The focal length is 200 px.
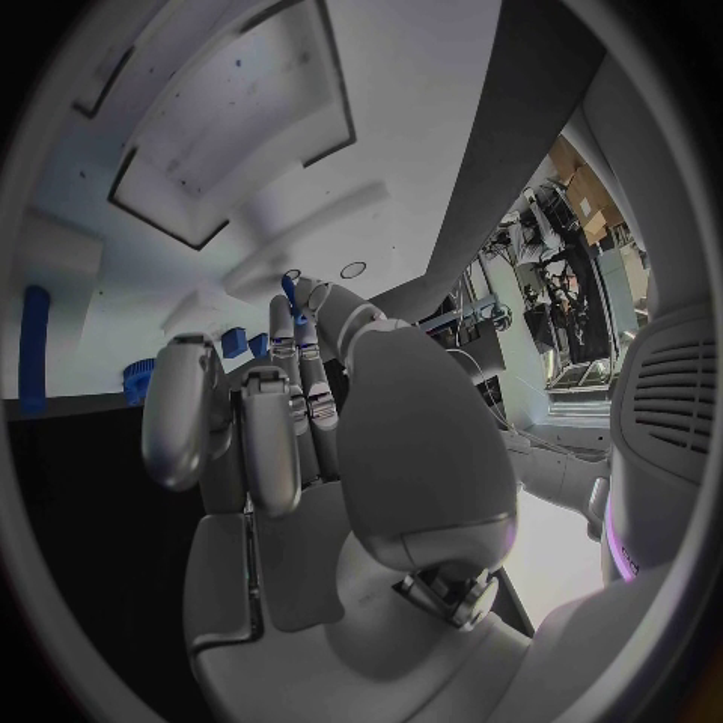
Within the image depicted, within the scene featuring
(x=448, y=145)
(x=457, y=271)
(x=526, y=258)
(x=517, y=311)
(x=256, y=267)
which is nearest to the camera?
(x=448, y=145)

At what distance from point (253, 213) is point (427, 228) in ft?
0.428

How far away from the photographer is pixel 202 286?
10.2 centimetres

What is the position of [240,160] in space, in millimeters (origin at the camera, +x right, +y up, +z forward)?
(-33, 46, 42)

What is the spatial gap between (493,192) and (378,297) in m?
0.178

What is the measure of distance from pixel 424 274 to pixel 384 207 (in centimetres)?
17.5

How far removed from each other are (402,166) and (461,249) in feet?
0.573

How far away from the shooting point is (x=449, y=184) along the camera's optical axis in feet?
0.349

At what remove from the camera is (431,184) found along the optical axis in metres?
0.102

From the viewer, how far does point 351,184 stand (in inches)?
3.42

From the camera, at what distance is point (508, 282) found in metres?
2.612

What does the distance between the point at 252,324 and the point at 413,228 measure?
154 mm

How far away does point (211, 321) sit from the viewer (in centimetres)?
13.6

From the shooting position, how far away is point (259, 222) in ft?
0.280

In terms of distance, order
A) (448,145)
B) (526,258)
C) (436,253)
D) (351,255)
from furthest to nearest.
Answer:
(526,258)
(436,253)
(351,255)
(448,145)

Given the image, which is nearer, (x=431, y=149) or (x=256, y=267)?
(x=431, y=149)

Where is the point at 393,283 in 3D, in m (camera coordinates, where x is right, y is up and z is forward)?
(0.047, 0.075, 0.239)

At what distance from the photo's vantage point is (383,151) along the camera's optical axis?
2.89 inches

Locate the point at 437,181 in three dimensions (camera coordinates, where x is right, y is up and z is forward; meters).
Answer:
(0.051, 0.089, 0.101)

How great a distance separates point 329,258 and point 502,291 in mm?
3525

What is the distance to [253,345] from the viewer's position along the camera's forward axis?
0.650 ft

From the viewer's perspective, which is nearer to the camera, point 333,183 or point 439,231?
point 333,183

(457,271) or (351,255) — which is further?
(457,271)
